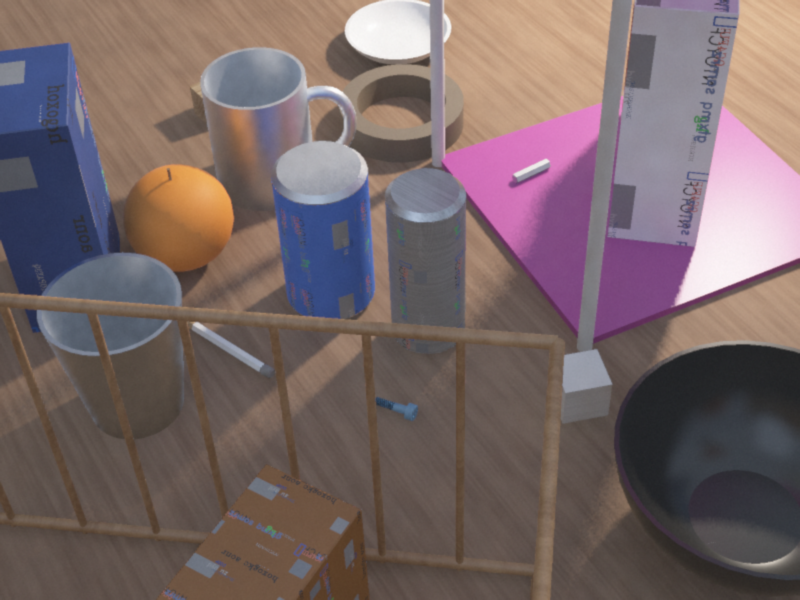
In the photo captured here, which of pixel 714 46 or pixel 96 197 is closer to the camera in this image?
pixel 714 46

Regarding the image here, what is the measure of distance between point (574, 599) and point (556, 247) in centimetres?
30.2

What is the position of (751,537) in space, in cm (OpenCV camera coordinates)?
(21.8, 14.7, 78.2)

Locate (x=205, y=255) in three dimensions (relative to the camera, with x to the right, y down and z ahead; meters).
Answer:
(-0.144, -0.033, 0.938)

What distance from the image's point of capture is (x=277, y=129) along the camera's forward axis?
963 mm

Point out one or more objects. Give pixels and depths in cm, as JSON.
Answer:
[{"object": "pencil", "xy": [232, 349], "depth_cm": 90.1}, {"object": "bowl", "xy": [393, 31], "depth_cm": 118.1}]

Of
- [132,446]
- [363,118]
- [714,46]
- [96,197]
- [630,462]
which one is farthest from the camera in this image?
[363,118]

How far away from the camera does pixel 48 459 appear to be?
846mm

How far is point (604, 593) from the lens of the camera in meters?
0.762

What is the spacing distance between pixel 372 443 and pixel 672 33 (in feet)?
1.145

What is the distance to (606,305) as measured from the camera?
92.1 cm

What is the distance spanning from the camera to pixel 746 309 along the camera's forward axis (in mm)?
923

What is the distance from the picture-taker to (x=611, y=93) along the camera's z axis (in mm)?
737

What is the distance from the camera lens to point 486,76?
3.719 ft

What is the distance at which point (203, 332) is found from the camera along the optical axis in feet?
3.001

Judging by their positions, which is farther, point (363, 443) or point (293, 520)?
point (363, 443)

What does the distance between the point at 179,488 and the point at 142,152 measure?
0.358 metres

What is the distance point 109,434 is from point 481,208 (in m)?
0.340
